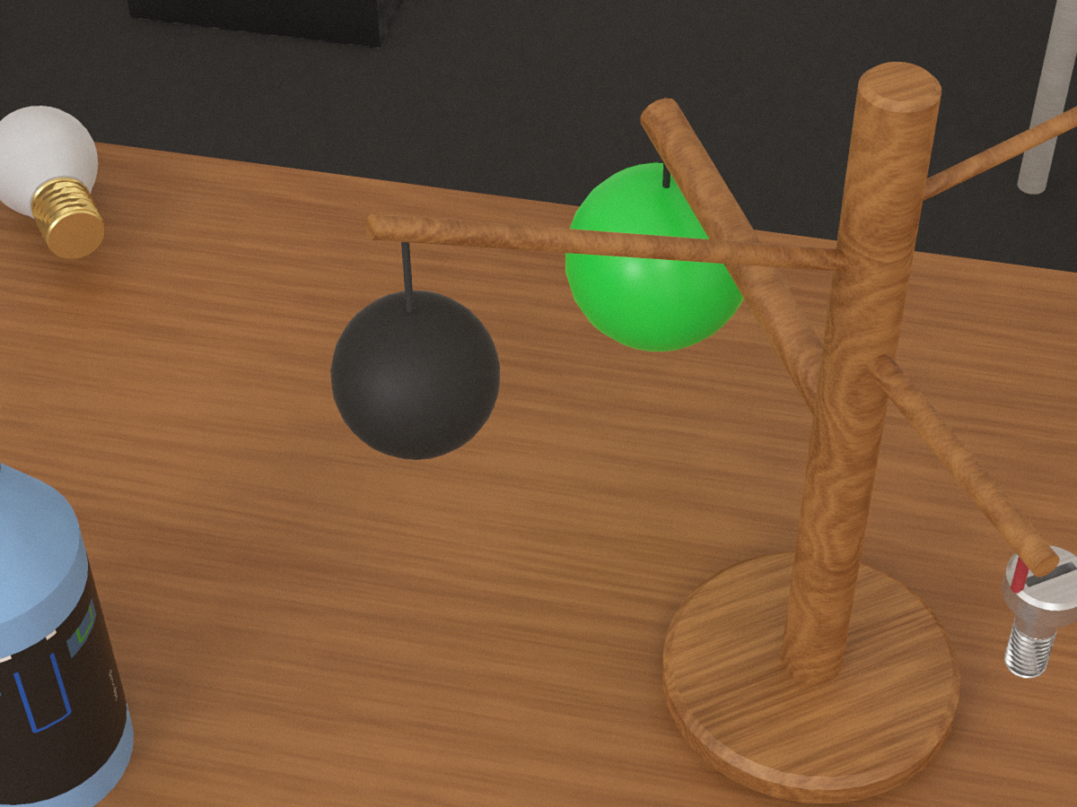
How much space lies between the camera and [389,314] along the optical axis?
0.470 meters

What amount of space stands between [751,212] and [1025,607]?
1.423 metres

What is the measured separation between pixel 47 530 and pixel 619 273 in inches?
8.22

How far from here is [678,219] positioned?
648mm

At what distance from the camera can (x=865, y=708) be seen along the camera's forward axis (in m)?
0.644

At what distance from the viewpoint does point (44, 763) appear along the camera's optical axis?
0.607 m

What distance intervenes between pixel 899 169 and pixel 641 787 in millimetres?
245

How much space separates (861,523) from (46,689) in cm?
25.6

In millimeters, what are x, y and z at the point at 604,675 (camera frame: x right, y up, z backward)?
(23, -95, -672)

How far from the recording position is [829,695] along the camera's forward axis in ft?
2.126

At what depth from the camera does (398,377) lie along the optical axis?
463 mm

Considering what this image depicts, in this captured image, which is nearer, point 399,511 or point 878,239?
point 878,239

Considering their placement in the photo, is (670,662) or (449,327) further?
(670,662)

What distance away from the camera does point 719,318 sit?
66.6cm

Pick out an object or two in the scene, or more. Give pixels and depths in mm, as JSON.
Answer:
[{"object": "bulb", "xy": [52, 177], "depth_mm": 812}]

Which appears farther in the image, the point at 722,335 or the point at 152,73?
the point at 152,73

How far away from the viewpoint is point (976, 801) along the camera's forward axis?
0.634m

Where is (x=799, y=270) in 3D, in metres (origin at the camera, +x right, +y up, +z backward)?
(0.112, 0.057, -0.823)
